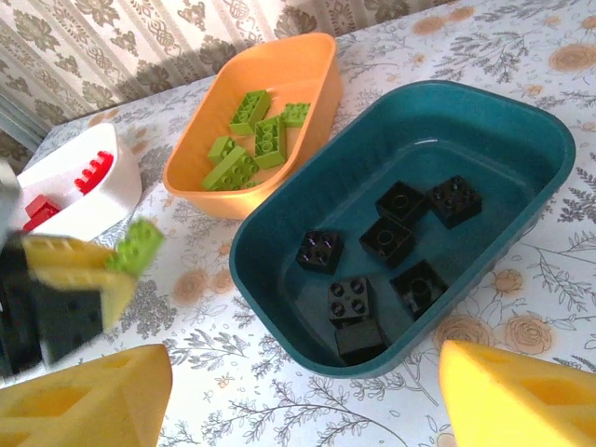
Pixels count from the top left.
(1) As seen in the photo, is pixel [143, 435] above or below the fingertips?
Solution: Below.
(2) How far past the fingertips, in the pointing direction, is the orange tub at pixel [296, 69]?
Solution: 44.5 centimetres.
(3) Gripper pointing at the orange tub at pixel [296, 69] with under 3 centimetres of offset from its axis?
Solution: No.
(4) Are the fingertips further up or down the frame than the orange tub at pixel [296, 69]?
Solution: Down.
